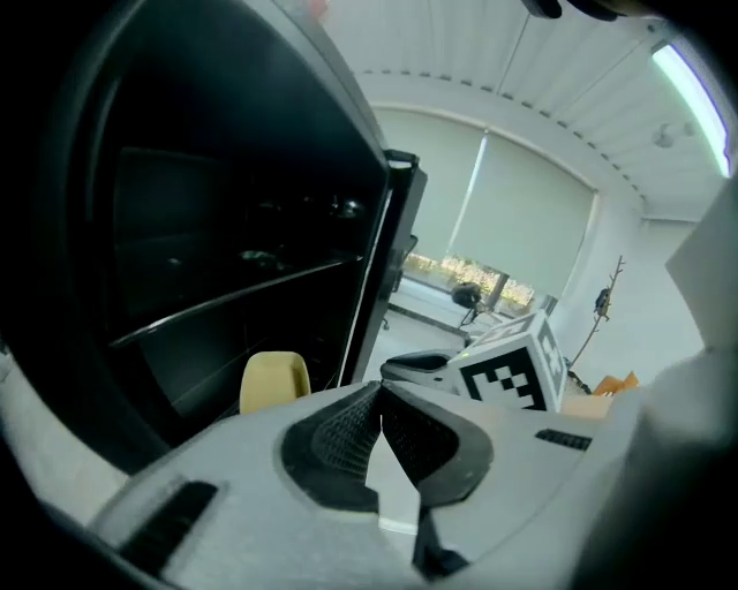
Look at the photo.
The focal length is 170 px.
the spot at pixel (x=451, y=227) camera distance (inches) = 76.9
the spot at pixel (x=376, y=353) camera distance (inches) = 59.5
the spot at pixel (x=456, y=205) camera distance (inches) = 73.1
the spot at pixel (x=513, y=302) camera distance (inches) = 80.9
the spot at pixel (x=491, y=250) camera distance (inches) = 74.4
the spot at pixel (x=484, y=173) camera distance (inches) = 64.0
